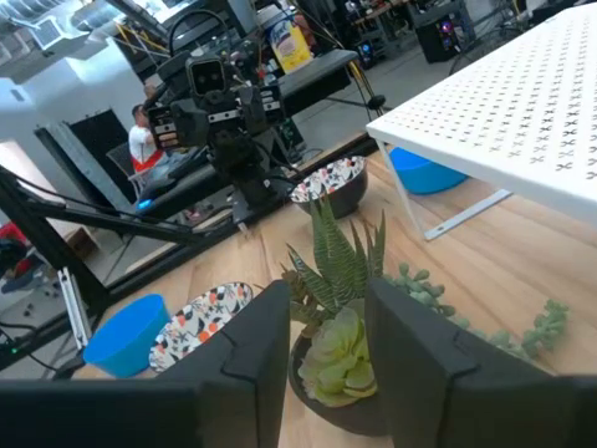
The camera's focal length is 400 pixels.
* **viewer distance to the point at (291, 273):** 28.3 centimeters.
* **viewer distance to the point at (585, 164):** 16.9 centimeters.
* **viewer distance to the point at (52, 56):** 455.0 centimeters.
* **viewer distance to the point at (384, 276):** 27.7 centimeters.
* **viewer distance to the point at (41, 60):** 451.5 centimeters.
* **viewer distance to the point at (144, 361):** 48.6 centimeters.
